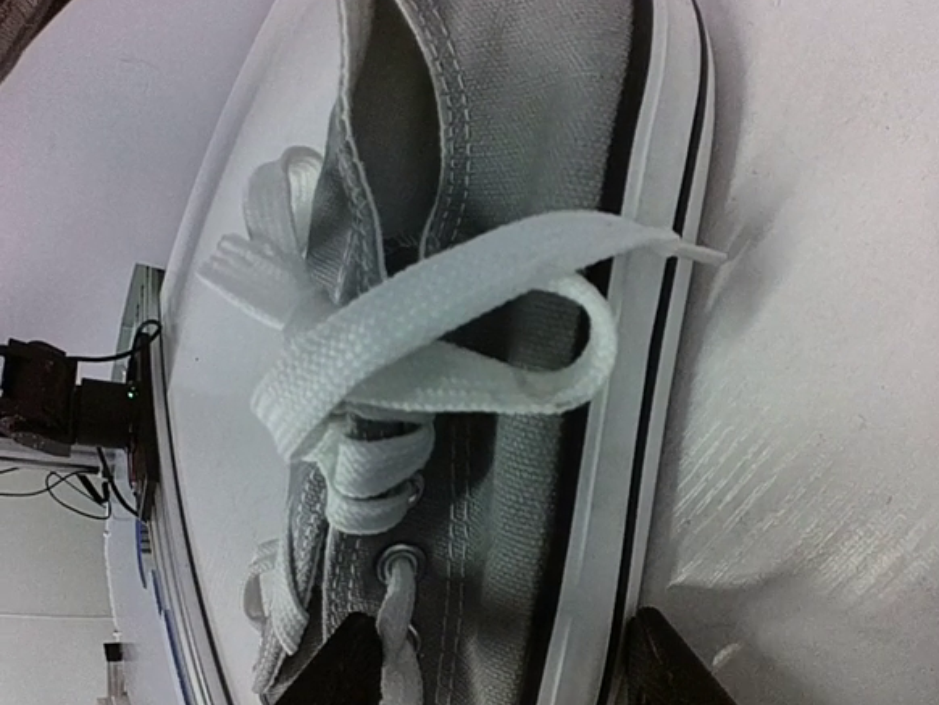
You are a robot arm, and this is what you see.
Query: How far forward is the grey canvas shoe, measured from the fingertips along where the gripper points? (Unit: millimetres)
Result: 10 mm
Query: How far forward is the metal eyelet at (410, 554), measured from the fingertips along where the gripper points? (Unit: millimetres)
Result: 5 mm
Query: How far forward is the sole, measured from the fingertips along where the gripper points? (Unit: millimetres)
Result: 33 mm
Query: Please report the left/right offset of the sole from the gripper. (Unit: millimetres)
Result: 25 mm to the right
Query: Using the camera on my hand, how far up or down is the metal eyelet at (410, 554) from where I point? (Unit: millimetres)
Result: 16 mm up
Query: Distance and direction, both horizontal and vertical, from the gripper's aim to the grey canvas shoe? (Unit: millimetres)
Result: 7 mm to the left; 64 mm up
Query: Which way, and how far, should the hand shift sideways to be centered on the metal eyelet at (410, 554)? (Unit: millimetres)
Result: 19 mm to the left
